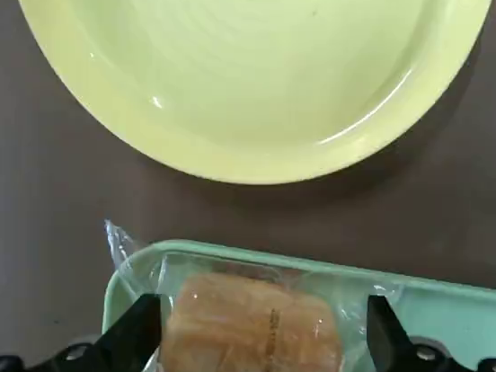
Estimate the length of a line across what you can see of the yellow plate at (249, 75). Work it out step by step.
True size ≈ 15.9 cm
Opposite edges: (58, 75), (454, 75)
Size in pixels = 454 − 58 = 396 px
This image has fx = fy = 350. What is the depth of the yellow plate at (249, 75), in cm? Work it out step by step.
Distance from the camera = focal length × true size ÷ size in pixels = 350 × 15.9 ÷ 396 = 14.1 cm
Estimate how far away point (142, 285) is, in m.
0.172
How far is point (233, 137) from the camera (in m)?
0.156
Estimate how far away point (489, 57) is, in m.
0.157
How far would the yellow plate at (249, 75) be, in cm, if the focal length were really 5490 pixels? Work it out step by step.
Distance from the camera = focal length × true size ÷ size in pixels = 5490 × 15.9 ÷ 396 = 220.4 cm
